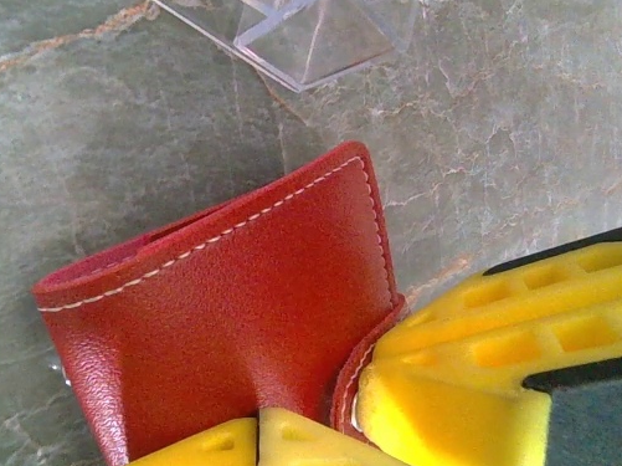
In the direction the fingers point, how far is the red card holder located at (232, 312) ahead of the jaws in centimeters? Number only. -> 0.6
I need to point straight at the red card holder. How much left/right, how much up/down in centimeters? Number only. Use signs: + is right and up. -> -0.6, 2.4
